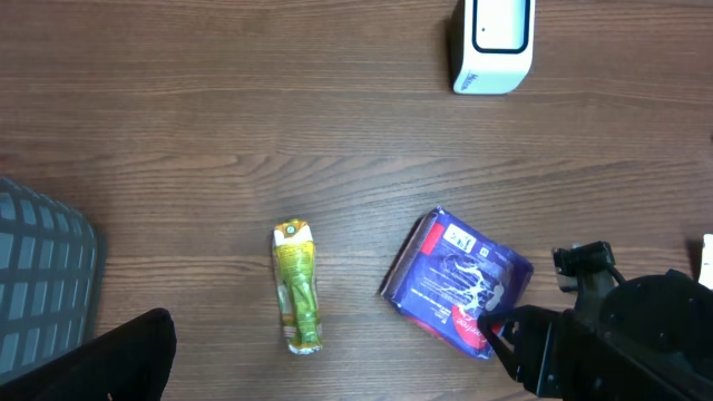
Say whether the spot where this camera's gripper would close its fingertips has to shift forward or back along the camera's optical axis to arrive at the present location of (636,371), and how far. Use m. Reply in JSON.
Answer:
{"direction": "back", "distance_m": 0.031}

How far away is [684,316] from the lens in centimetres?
19.7

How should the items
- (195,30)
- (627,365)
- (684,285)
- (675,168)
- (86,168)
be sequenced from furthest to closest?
1. (675,168)
2. (195,30)
3. (86,168)
4. (684,285)
5. (627,365)

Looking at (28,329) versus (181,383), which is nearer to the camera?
(28,329)

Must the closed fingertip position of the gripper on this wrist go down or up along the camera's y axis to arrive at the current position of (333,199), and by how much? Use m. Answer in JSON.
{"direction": "up", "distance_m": 0.036}

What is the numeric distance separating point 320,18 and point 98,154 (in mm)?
331

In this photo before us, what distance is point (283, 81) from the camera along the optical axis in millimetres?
471

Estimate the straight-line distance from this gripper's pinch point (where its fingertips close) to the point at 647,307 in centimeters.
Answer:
20.9

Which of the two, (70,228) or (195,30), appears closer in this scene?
(70,228)

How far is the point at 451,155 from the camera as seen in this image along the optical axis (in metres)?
0.47

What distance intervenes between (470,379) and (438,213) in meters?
0.20

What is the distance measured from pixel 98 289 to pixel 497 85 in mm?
541

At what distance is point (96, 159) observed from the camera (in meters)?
0.43

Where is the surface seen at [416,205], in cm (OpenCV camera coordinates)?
(7.2, 0.5, 45.7)

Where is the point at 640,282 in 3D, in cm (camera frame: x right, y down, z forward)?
(17.7, 5.1, 22.5)

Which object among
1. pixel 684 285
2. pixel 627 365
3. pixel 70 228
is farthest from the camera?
pixel 70 228

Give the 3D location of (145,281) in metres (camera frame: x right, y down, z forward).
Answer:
(-0.243, 0.091, 0.409)

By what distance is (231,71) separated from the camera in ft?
1.53

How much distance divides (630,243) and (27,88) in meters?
0.79

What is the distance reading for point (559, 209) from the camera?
475 millimetres

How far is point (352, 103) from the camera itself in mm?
475

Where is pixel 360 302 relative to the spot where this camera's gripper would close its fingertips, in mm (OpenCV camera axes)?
(3, 86, 333)

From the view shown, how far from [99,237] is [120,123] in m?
0.14

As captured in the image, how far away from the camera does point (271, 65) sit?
474mm

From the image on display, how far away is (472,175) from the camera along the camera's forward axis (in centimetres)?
47.3

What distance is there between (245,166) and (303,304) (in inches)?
7.38

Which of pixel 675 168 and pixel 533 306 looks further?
pixel 675 168
